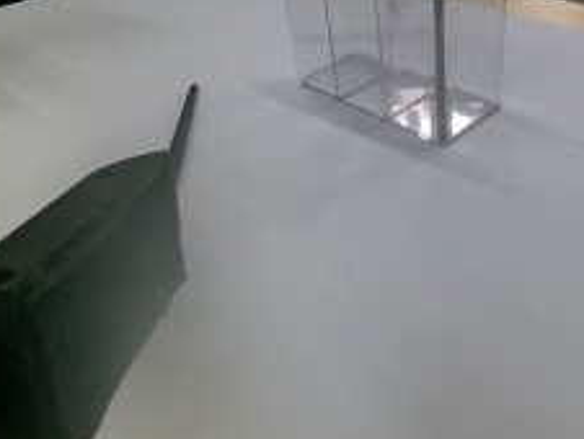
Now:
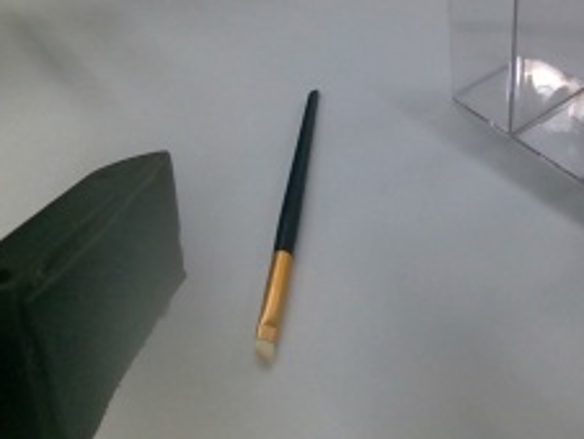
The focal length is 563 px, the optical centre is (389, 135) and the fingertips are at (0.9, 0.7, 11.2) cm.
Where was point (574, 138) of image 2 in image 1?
[381, 95]
